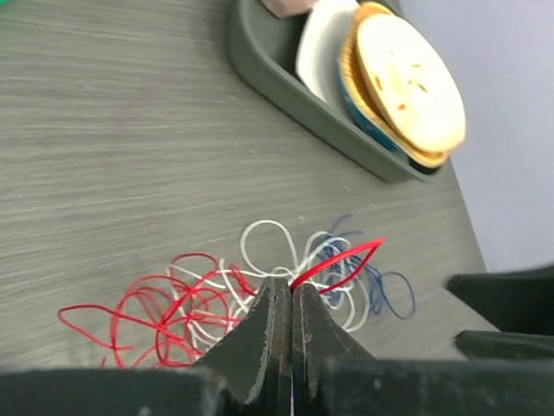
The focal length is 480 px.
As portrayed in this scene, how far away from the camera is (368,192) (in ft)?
2.067

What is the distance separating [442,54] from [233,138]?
506 mm

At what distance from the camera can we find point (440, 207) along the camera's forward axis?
2.394ft

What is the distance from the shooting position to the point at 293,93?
0.523 m

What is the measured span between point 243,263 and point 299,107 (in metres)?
0.193

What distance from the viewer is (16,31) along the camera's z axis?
40.8 cm

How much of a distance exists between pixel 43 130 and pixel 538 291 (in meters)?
0.412

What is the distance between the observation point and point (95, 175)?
1.350ft

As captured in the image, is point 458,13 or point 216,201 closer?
point 216,201

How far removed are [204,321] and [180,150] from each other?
166 mm

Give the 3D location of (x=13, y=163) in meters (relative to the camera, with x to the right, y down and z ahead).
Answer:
(-0.201, -0.034, 0.375)

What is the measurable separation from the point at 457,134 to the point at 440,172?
0.054 metres

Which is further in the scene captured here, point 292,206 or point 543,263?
point 543,263

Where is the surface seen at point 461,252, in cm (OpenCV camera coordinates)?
(28.9, 6.9, 73.0)

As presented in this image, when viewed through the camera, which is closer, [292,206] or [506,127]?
[292,206]

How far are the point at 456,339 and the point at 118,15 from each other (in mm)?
420

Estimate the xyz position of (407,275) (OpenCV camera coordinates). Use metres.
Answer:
(0.176, 0.091, 0.630)

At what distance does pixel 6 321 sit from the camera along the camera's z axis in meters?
0.339

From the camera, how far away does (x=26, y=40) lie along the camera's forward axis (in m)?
0.411

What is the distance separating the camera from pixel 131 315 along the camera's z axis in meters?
0.394

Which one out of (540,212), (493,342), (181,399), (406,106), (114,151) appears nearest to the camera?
(181,399)

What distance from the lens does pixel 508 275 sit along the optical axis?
1.184 feet

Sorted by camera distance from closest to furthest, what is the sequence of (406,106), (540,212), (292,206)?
(292,206) → (406,106) → (540,212)
